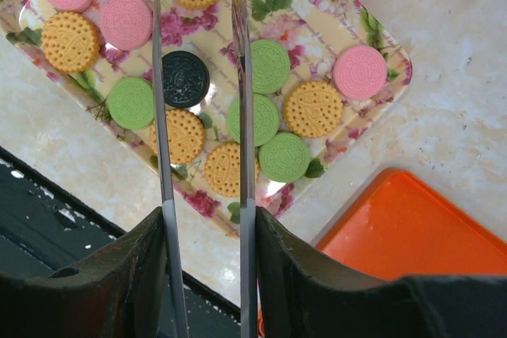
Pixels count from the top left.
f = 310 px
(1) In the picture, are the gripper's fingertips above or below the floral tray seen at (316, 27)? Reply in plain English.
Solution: In the picture, the gripper's fingertips are below the floral tray seen at (316, 27).
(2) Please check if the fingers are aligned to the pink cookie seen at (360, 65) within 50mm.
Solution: No
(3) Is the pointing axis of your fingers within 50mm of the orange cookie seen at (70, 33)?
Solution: No
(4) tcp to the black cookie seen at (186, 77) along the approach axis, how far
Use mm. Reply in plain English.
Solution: 140mm or so.
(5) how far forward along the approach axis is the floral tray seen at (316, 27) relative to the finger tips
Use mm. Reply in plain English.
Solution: 177mm forward.
